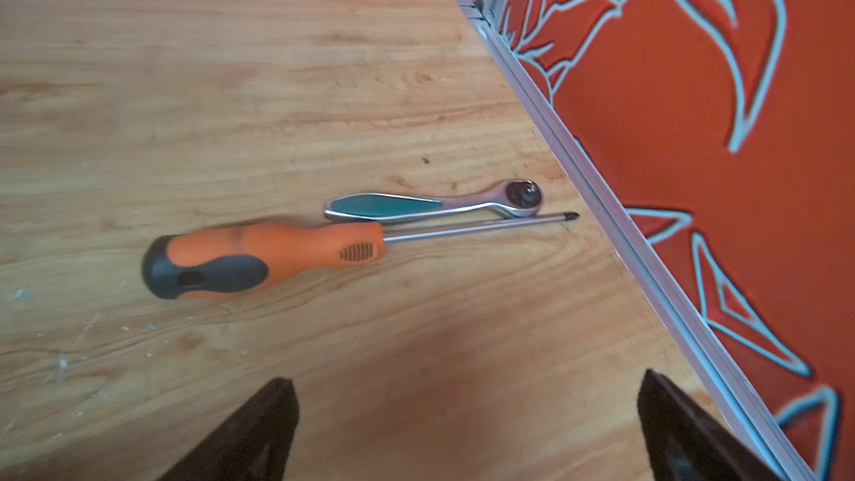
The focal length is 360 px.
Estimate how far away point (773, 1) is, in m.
0.236
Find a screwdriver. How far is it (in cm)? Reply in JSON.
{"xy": [211, 263], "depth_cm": 17.0}
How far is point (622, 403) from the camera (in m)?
0.204
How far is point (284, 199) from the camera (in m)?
0.233
